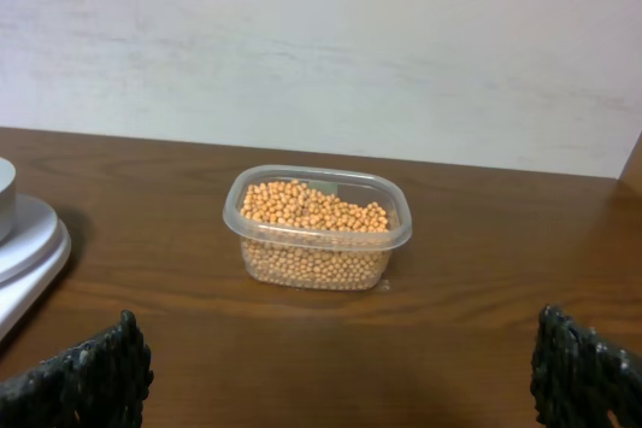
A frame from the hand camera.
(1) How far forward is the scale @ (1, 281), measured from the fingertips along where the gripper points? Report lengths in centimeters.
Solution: 16.4 cm
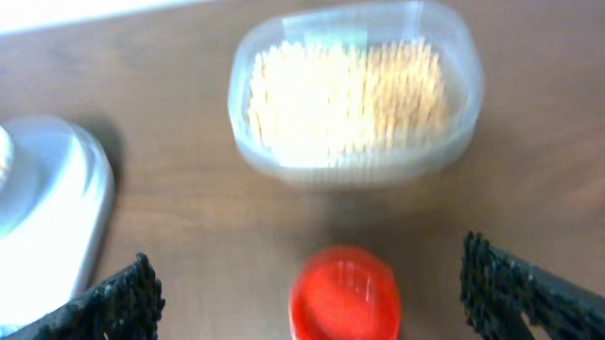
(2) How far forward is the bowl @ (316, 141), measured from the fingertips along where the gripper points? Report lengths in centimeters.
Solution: 11.1 cm
